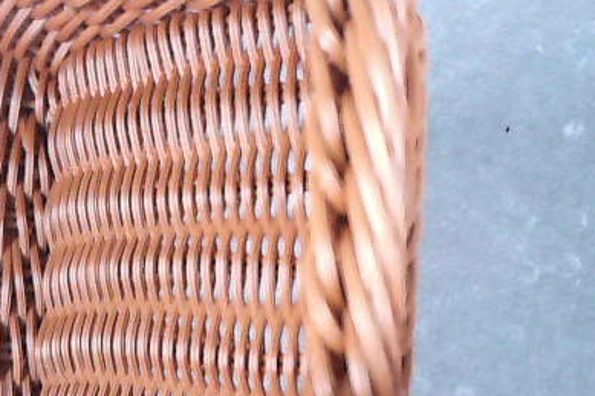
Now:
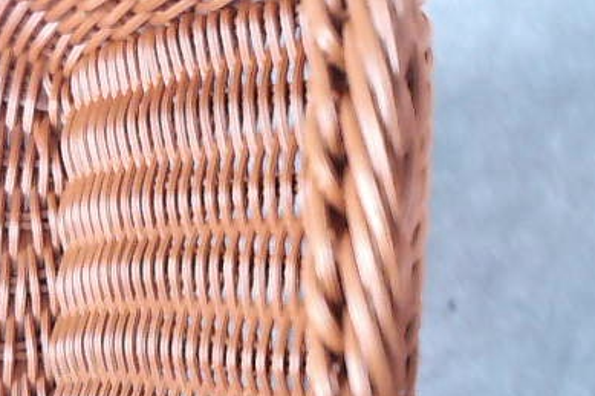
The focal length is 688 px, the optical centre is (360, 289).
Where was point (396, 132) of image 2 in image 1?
moved
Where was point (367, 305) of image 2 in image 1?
moved
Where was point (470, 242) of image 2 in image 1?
out of view
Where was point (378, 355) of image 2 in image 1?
moved
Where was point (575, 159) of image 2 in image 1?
[438, 347]
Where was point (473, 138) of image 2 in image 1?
hidden
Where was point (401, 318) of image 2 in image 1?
moved
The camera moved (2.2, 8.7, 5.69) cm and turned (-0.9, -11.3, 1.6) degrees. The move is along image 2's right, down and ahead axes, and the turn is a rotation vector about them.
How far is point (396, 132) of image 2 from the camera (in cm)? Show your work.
Match in image 1: it moved, so can't triangulate
Depth ≈ 10.4 cm
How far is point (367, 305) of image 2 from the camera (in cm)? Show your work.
Match in image 1: it moved, so can't triangulate
Depth ≈ 10.2 cm
